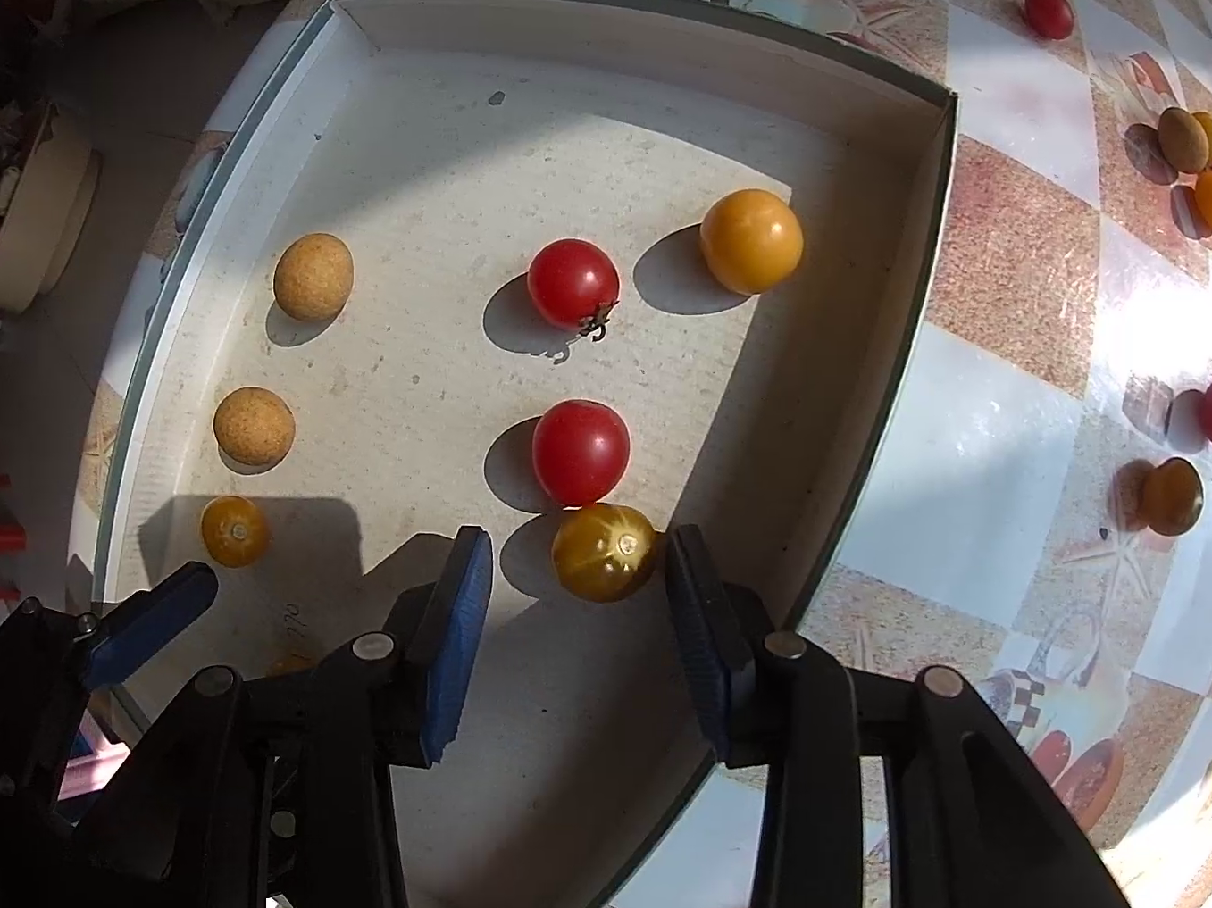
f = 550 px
Cutting away the image from the top down, is the red tomato at <581, 441> gone before the yellow tomato at <750, 236>?
=> No
If this picture were rotated 180 degrees, would the brown round fruit at <313, 271> end up to the right or left of the red tomato at <581, 441>?
=> Right
To carry the yellow tomato at <750, 236> over to the brown round fruit at <313, 271>, should the arm head toward the left side of the frame?
=> Yes
Viewing this photo on a small screen that starts at the top and scrolls down, which of the yellow tomato at <750, 236> or the red tomato at <581, 441> comes into view first?
=> The yellow tomato
